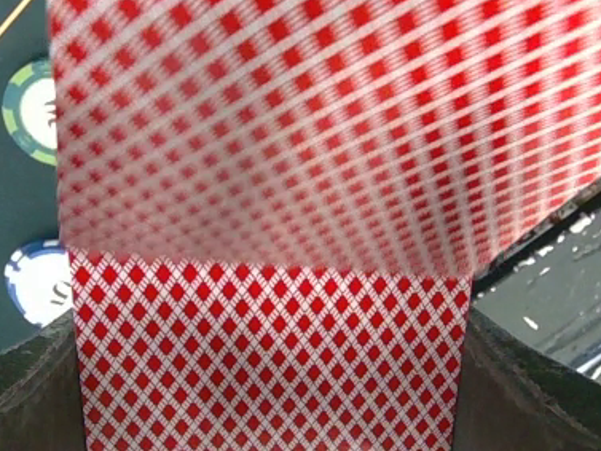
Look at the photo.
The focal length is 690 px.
deeper object, the surface at <370, 266> vs the surface at <244, 137>: The surface at <370, 266>.
depth at the red-backed deck seen at <268, 435>: 11.3 cm.
dist the red-backed deck seen at <268, 435> to the surface at <370, 266>: 3.4 cm.
lens-to-surface at <176, 435> distance: 11.1 cm.
